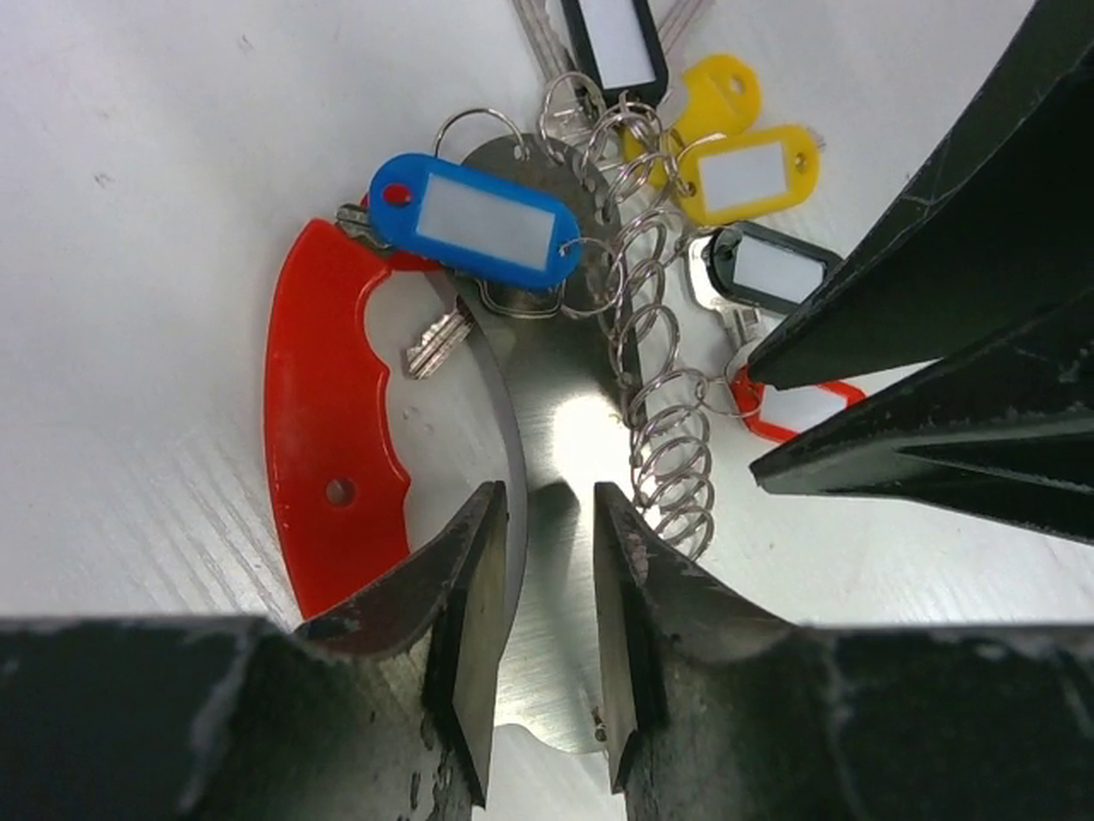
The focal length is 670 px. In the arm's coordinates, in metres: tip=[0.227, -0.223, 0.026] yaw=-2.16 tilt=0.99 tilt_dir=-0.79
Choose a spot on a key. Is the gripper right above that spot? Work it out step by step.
Key: pixel (441, 337)
Going straight down, the gripper lands at: (530, 492)
Offset right in the image: about -0.022 m
Offset up in the image: about 0.037 m
Image right, in the arm's axes = (cos(yaw), sin(yaw)) = (cos(-2.16), sin(-2.16)) = (-0.556, -0.831)
Image up, in the arm's axes = (-sin(yaw), cos(yaw)) = (0.831, -0.556)
Move = offset right * image right + offset up * image up = -0.022 * (-0.556, -0.831) + 0.037 * (0.831, -0.556) = (0.043, -0.002) m
Target = tip + move = (0.227, -0.223) + (0.043, -0.002) = (0.270, -0.225) m
Length of the move = sqrt(0.043^2 + (-0.002)^2) = 0.043 m
Lined up (within 0.02 m)? 0.043 >= 0.02, so no
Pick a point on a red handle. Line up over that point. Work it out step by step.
Red handle: pixel (339, 483)
Going straight down, the gripper lands at: (530, 492)
Offset right in the image: about -0.045 m
Offset up in the image: about 0.004 m
Image right, in the arm's axes = (cos(yaw), sin(yaw)) = (cos(-2.16), sin(-2.16)) = (-0.556, -0.831)
Image up, in the arm's axes = (-sin(yaw), cos(yaw)) = (0.831, -0.556)
Move = offset right * image right + offset up * image up = -0.045 * (-0.556, -0.831) + 0.004 * (0.831, -0.556) = (0.028, 0.035) m
Target = tip + move = (0.227, -0.223) + (0.028, 0.035) = (0.255, -0.188) m
Length of the move = sqrt(0.028^2 + 0.035^2) = 0.045 m
Lined up already (within 0.02 m)? 0.045 >= 0.02, so no
